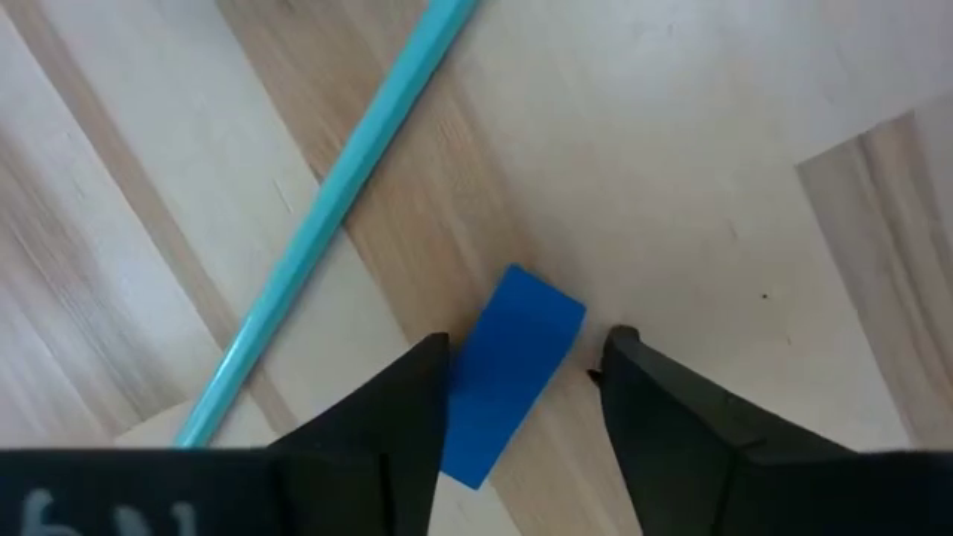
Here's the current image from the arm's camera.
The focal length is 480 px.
- Is a rightward move in the image the correct choice for getting from the teal pen at [365, 157] to the small blue eraser at [517, 344]?
- yes
- If the robot finishes with the teal pen at [365, 157] and moves on to the small blue eraser at [517, 344], is its sideways motion in the image to the left or right?
- right
